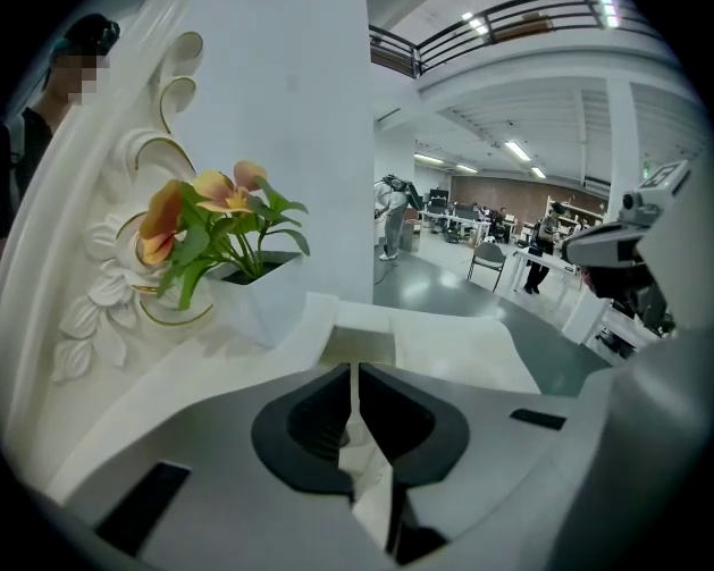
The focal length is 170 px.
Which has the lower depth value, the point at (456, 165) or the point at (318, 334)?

the point at (318, 334)

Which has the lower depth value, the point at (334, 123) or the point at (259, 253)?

the point at (259, 253)

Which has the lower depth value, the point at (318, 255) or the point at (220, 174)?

the point at (220, 174)

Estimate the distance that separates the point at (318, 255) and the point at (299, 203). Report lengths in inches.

13.9 in

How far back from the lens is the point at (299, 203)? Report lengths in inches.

5.4 in

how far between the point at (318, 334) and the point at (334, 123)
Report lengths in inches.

20.5 in

